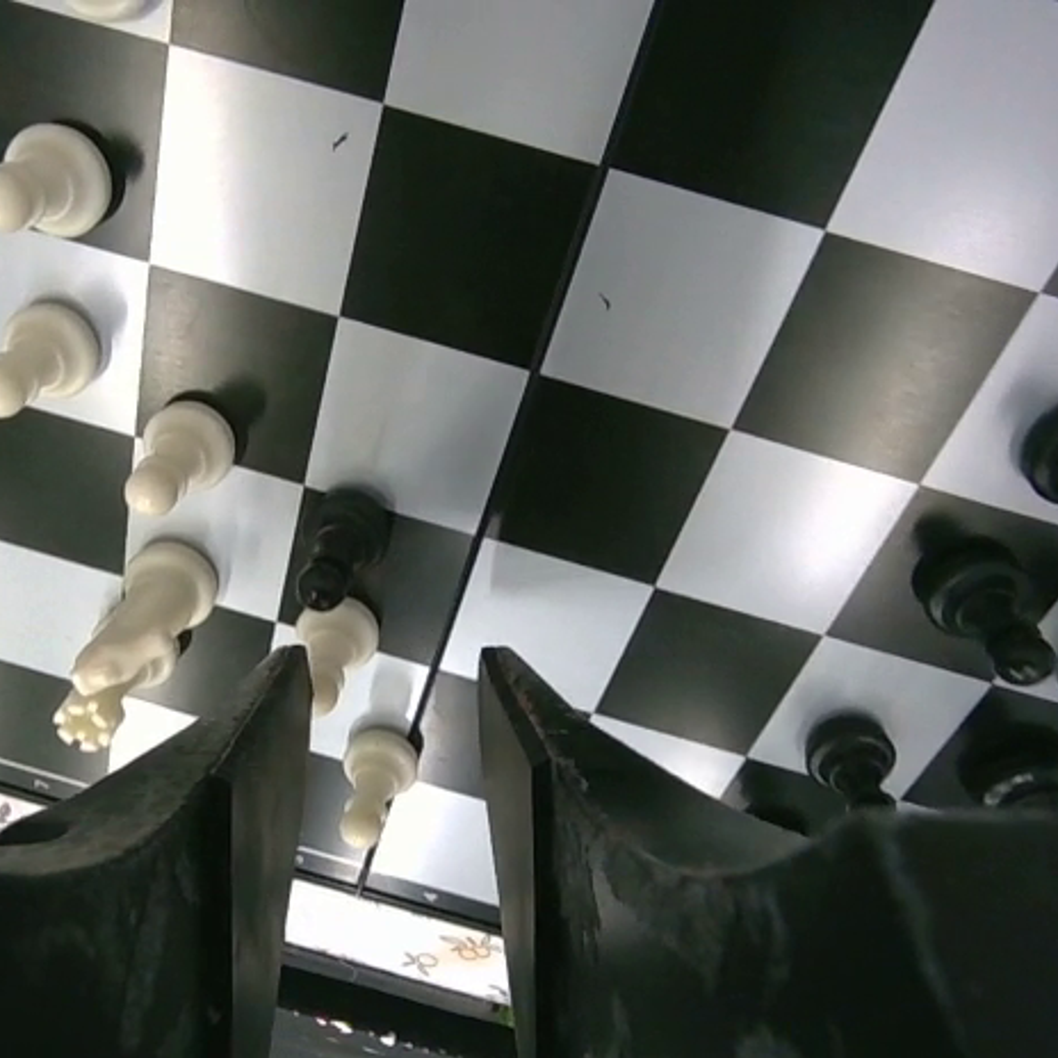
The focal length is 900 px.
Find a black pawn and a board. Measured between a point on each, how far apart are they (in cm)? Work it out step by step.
Black pawn: pixel (974, 591), depth ≈ 14.2 cm
Board: pixel (680, 302), depth ≈ 13.3 cm
Gap across the image ≈ 6.7 cm
Depth gap = 14.2 - 13.3 = 0.9 cm
Straight-line distance = √(gap across the image² + depth gap²) = √(6.7² + 0.9²) = 6.8 cm
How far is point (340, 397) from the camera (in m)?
0.15
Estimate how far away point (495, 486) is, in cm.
15.3
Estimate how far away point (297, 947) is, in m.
0.26
